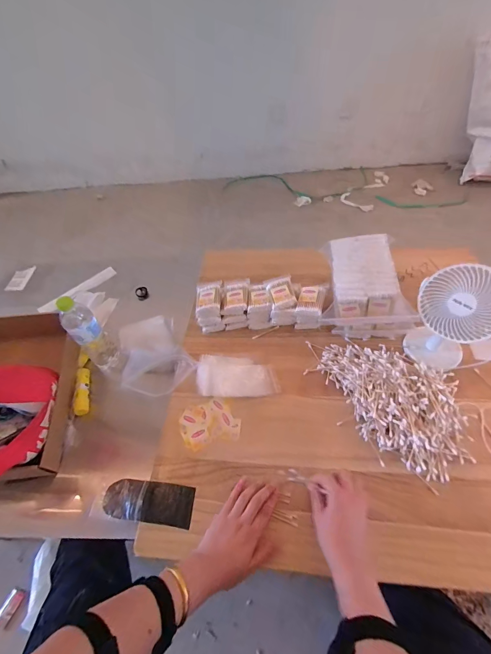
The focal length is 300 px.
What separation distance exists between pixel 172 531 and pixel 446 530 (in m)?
0.451

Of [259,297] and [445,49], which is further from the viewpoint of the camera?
[445,49]

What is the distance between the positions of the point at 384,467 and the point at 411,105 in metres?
2.380

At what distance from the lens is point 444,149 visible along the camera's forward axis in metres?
2.073

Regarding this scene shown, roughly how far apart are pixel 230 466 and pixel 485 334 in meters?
0.520

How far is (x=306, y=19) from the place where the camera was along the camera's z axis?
1.804m

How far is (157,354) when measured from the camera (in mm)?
683

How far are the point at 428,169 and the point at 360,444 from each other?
2.342m

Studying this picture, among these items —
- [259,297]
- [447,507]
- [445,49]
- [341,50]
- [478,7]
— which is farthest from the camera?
[341,50]

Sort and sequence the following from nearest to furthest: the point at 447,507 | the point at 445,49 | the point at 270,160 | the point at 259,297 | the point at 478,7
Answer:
the point at 447,507 < the point at 259,297 < the point at 478,7 < the point at 445,49 < the point at 270,160

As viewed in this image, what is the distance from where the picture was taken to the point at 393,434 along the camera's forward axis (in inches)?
21.11

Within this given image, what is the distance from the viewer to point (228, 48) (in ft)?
6.337

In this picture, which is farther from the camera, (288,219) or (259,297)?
(288,219)

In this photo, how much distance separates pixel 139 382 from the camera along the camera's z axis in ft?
2.170

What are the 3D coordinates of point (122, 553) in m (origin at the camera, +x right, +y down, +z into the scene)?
(-0.268, 0.494, 0.663)

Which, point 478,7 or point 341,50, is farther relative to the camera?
point 341,50

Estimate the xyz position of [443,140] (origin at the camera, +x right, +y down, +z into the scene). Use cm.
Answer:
(132.2, -124.9, 203.6)

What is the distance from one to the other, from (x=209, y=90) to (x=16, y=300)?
1933 millimetres

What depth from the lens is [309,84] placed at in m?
2.075

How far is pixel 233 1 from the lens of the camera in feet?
5.864

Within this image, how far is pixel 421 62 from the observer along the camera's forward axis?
1.830m

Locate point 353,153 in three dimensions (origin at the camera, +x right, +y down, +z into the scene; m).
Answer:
(0.806, -1.297, 2.272)

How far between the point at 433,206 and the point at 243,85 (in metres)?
1.515
